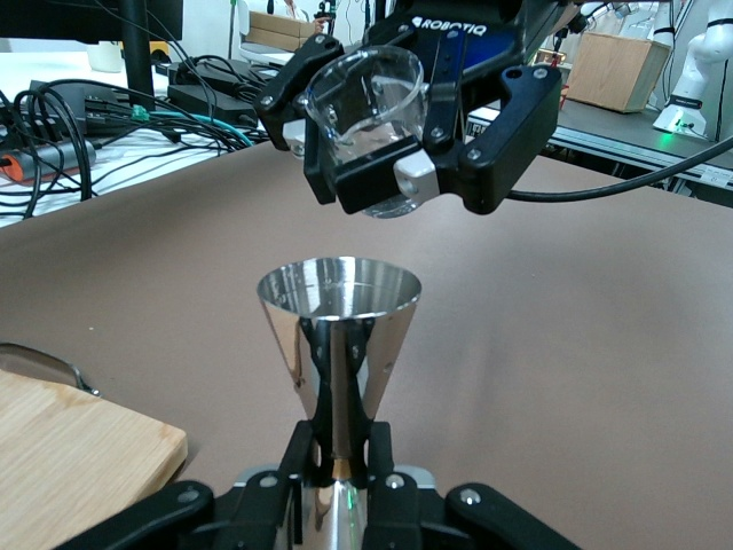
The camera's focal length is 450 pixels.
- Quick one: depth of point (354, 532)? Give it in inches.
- about 5.0 in
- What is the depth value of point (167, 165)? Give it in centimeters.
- about 61.3 cm
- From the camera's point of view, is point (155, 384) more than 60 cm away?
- no
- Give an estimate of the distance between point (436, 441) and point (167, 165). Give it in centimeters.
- about 53.1 cm
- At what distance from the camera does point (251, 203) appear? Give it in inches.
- about 21.4 in
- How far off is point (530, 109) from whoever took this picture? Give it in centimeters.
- about 18.3 cm
